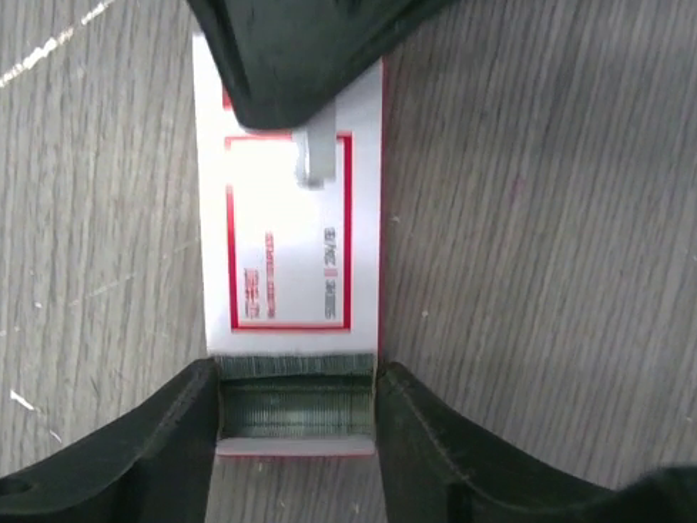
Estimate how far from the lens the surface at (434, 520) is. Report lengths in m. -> 0.085 metres
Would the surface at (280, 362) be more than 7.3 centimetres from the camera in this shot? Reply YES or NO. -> YES
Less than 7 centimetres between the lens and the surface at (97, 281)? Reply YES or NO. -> NO
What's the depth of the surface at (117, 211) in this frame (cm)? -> 14.2 centimetres
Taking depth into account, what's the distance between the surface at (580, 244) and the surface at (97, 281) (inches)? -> 4.5 inches
